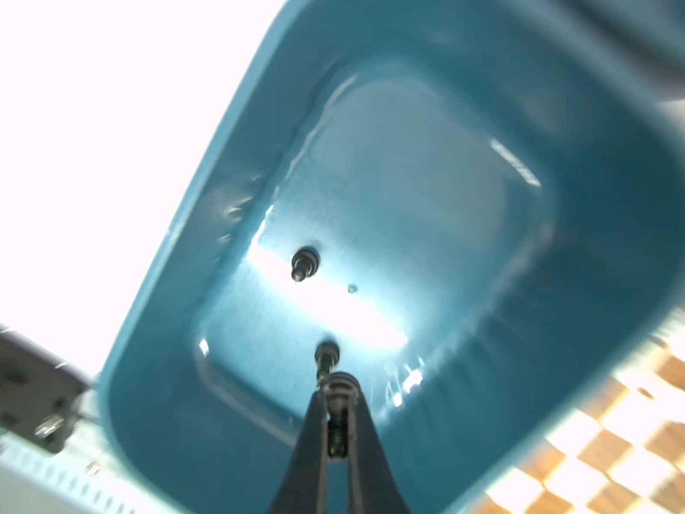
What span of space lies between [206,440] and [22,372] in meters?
0.16

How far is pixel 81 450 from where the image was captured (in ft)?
0.76

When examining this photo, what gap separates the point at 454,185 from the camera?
0.504 ft

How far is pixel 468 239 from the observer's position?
0.16 meters

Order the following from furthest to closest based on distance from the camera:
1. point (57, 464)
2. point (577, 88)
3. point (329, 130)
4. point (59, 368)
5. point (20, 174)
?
point (57, 464) > point (59, 368) > point (20, 174) > point (329, 130) > point (577, 88)

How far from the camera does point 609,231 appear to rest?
0.389ft

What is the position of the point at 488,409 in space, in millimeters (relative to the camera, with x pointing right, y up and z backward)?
(68, -66, -138)

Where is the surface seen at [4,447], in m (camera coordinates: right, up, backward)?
(-0.282, -0.149, -0.239)

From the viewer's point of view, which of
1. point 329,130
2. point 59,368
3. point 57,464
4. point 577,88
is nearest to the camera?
point 577,88

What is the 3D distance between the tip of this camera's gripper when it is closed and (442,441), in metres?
0.09

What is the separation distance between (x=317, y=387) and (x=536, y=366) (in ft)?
0.30

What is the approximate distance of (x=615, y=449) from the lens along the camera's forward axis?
17.5cm

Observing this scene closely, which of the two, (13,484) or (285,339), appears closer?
(285,339)

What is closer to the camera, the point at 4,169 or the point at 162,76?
the point at 162,76

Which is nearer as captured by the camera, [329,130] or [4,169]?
[329,130]

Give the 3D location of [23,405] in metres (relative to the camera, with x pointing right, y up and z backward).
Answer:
(-0.239, -0.104, -0.214)

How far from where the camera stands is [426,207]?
0.16m

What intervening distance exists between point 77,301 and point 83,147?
9.9cm

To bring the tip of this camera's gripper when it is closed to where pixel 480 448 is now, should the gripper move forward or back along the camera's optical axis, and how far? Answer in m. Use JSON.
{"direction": "forward", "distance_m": 0.037}

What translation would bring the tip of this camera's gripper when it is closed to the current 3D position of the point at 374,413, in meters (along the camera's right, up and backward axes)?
(0.024, -0.052, -0.101)

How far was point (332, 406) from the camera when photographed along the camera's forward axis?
0.290 ft

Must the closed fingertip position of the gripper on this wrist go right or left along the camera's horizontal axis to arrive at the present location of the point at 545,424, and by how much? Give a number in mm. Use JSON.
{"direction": "right", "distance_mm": 82}

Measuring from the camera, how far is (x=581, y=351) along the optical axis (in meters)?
0.11

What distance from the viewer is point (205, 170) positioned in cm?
10.0

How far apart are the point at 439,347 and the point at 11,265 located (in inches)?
11.36

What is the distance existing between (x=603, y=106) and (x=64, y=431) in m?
0.37

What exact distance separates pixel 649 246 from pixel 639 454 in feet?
0.47
